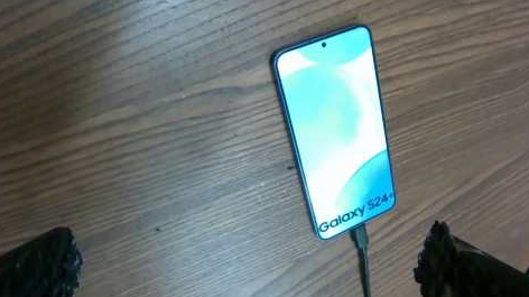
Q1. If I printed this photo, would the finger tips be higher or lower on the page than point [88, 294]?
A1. higher

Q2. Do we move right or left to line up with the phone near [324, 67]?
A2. right

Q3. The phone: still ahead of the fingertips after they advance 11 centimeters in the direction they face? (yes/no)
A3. yes

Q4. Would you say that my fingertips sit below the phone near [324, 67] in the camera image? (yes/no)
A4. yes

